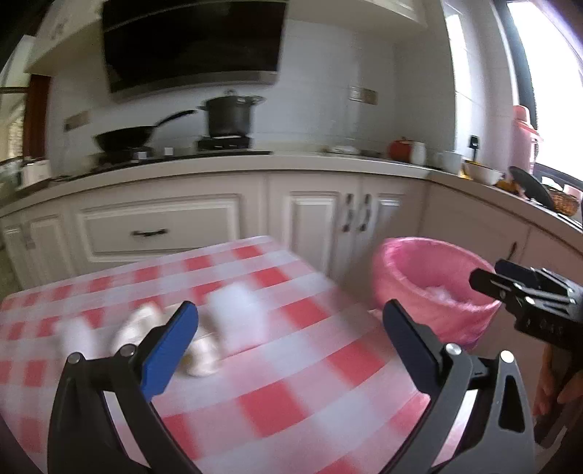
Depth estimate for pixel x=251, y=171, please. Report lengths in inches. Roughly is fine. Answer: 23 in
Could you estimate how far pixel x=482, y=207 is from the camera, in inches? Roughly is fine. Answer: 18 in
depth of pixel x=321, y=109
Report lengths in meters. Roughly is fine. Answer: 1.05 m
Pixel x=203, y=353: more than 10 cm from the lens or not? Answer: Yes
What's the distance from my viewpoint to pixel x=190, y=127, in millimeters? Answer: 964 mm
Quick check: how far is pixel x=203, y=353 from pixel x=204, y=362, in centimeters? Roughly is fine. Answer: 1 cm
